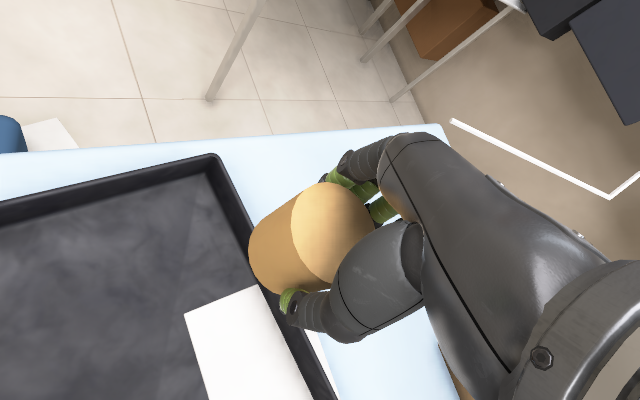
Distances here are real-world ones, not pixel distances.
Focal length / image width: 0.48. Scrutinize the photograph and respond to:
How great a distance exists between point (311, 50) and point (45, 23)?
118.6cm

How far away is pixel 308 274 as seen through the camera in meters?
0.15

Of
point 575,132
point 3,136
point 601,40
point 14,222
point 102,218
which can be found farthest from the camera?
point 575,132

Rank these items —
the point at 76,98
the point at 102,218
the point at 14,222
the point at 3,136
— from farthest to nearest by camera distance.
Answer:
the point at 76,98
the point at 3,136
the point at 102,218
the point at 14,222

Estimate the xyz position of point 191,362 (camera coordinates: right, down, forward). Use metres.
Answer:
(-0.127, 0.160, 0.311)

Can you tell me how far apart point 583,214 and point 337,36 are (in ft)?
5.73

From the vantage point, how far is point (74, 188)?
26.7 cm

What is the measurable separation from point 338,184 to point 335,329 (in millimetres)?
82

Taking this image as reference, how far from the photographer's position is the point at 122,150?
0.35 meters

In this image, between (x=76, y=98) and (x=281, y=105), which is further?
(x=281, y=105)

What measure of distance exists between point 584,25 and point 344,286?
5.613 feet

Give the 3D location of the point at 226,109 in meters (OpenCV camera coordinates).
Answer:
(-0.401, -0.388, 1.353)

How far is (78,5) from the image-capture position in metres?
1.14

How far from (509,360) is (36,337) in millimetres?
339

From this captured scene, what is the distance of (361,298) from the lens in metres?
0.10

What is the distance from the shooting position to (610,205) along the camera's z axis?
63.13 inches

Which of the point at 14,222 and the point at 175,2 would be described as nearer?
the point at 14,222

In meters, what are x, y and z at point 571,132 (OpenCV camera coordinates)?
(1.326, -0.356, 1.665)

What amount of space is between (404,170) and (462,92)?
222.9cm

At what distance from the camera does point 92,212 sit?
0.31 metres

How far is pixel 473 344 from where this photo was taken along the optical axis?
69 mm

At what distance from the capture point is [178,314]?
318mm

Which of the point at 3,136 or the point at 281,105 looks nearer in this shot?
the point at 3,136
